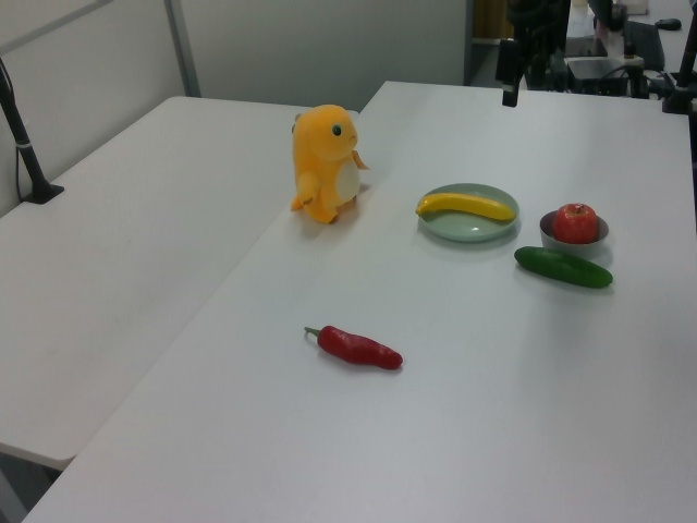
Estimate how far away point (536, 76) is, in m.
1.046
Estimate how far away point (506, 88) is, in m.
0.978
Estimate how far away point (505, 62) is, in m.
0.941
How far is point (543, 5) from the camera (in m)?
0.913
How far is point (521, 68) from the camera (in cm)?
96.0
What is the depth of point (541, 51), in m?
1.008
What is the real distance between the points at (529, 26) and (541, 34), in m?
0.054
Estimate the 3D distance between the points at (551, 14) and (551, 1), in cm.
1.8
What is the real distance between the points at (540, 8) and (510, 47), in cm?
6.4
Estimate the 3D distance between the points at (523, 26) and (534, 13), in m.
0.023
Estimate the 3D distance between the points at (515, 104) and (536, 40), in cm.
9.2
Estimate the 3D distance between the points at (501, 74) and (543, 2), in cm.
10.8
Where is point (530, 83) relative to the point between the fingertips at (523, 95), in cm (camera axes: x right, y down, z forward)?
2.0, -2.6, 2.9
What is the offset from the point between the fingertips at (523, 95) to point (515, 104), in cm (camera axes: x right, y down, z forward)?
-2.2, 2.3, -3.9
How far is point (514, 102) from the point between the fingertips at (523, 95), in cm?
5.1
